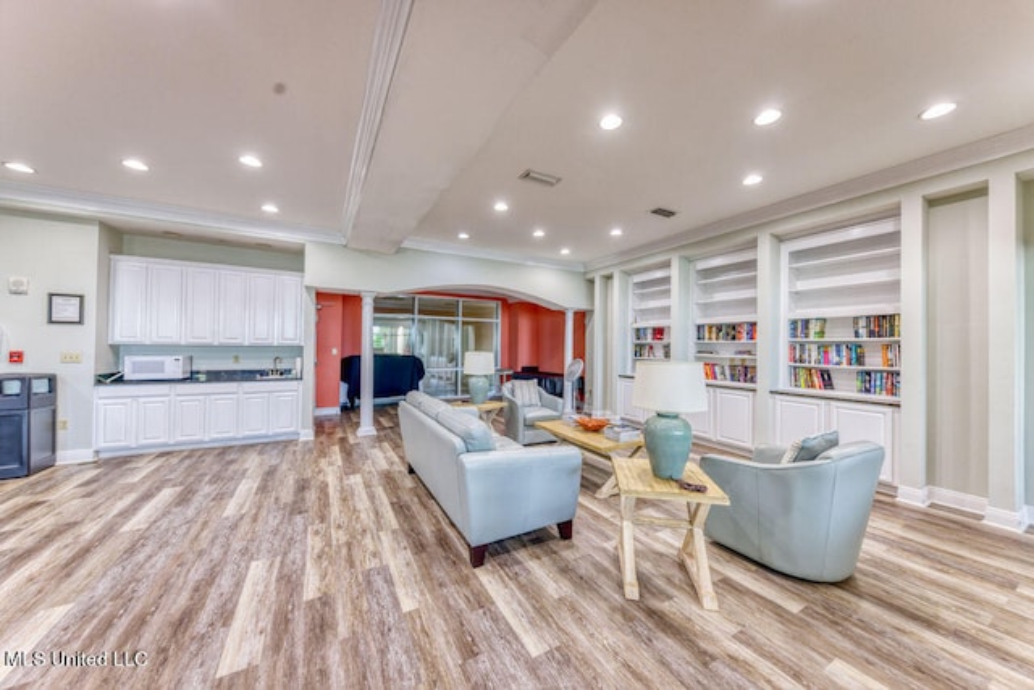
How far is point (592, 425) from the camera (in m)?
3.782
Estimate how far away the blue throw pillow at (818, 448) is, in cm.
222.7
